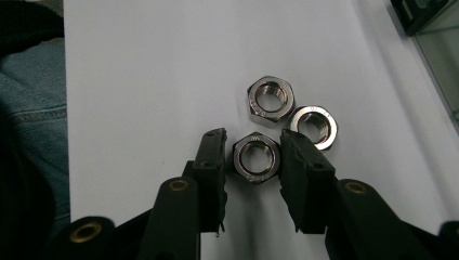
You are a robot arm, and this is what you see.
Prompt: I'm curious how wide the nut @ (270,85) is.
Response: 2.1 cm

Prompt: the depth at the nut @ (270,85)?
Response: 11.3 cm

